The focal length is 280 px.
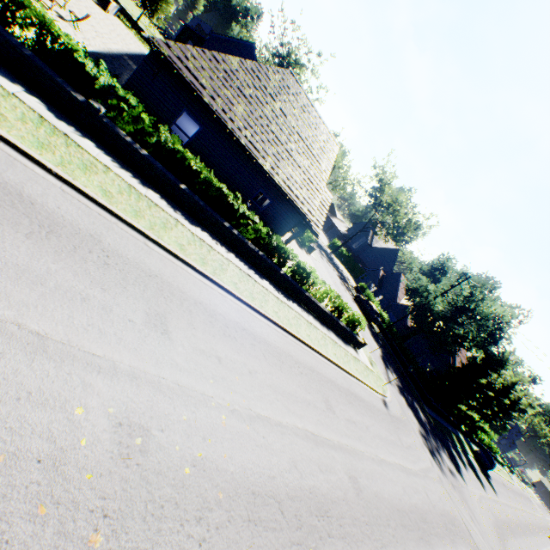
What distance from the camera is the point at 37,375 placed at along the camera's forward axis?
4.10 m

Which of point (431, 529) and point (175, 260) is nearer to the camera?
point (175, 260)

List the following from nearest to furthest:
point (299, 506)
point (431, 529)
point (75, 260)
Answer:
point (75, 260) < point (299, 506) < point (431, 529)

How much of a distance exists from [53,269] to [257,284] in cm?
831

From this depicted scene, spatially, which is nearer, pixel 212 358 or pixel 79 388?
pixel 79 388

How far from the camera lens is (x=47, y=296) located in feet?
16.2

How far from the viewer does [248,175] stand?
1434 centimetres

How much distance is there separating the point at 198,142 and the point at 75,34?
32.2ft

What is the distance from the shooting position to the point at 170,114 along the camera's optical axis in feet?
39.7

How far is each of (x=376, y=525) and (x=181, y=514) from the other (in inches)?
293

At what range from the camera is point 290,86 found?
52.2ft

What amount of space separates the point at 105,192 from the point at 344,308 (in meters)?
15.0

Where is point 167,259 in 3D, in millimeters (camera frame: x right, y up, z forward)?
(-3370, 470, 8594)

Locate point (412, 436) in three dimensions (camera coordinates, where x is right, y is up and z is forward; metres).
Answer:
(8.95, -10.58, 17.95)

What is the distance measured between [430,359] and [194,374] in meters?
42.4

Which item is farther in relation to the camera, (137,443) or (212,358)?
(212,358)

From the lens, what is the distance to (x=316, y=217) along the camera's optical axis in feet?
57.0

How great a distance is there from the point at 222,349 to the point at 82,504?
4540mm

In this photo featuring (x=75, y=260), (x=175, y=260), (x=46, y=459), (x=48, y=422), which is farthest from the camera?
(x=175, y=260)

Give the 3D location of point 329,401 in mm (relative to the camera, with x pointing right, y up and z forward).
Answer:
(2276, -5286, 11469)

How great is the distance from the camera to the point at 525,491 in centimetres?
6869

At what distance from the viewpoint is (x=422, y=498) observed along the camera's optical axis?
12906 millimetres

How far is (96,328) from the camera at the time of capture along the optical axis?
530cm
